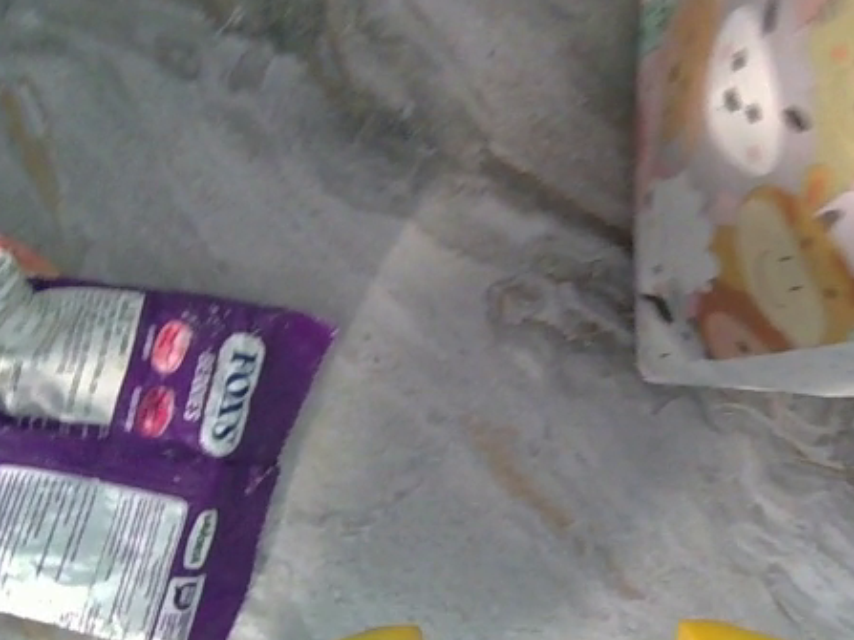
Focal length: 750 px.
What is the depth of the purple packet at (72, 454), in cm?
25.3
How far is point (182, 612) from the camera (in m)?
0.271
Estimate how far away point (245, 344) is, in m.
0.272
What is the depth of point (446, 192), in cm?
32.7
